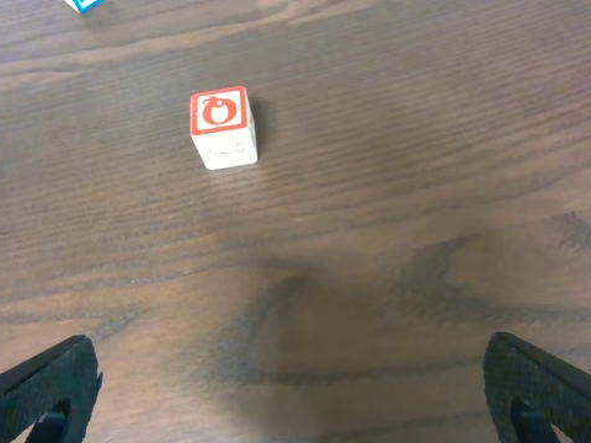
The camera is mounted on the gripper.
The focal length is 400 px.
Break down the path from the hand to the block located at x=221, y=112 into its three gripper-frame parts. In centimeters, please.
left 3.4 cm; up 3.6 cm; forward 13.9 cm
